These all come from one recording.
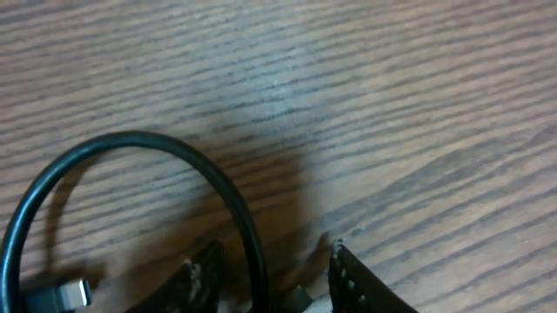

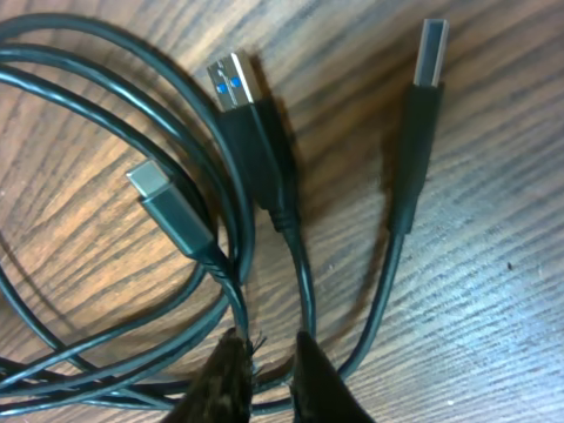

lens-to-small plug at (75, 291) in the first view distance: 0.089 metres
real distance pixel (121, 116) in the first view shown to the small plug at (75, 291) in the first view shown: 0.058 metres
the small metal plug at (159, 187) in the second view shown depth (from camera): 0.093 metres
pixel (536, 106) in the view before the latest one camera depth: 0.111 metres
